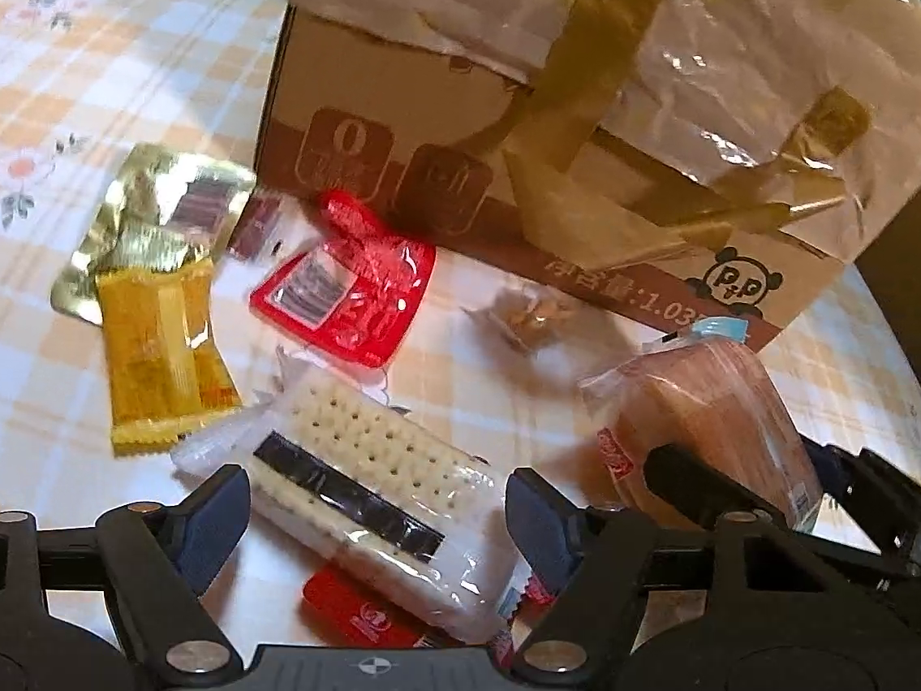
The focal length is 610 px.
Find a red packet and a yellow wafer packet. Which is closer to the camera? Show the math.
Red packet: pixel (348, 304), depth: about 23.8 cm
Yellow wafer packet: pixel (161, 353), depth: about 19.2 cm
Comparison: 19.2 < 23.8
Closer: yellow wafer packet
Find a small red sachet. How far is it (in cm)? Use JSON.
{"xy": [357, 611], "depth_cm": 16.2}
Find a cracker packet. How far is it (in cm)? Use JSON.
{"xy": [357, 473], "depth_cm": 16.9}
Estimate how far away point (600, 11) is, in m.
0.180
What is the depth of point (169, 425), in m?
0.185
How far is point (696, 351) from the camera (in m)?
0.201
